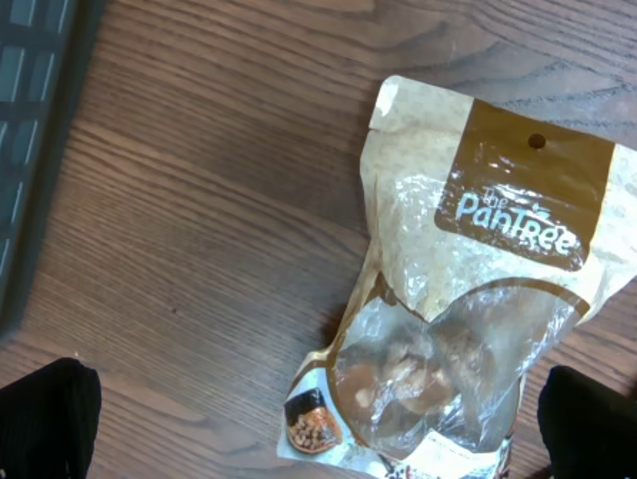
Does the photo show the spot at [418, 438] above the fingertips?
No.
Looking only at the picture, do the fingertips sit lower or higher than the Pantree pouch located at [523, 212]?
Lower.
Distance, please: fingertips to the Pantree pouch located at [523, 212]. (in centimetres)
15.6 centimetres.
